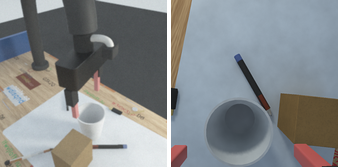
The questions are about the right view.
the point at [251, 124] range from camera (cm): 28.6
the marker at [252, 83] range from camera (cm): 28.2
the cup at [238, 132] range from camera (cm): 28.4
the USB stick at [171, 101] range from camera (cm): 27.3
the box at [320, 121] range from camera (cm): 20.4
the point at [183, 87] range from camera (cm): 28.3
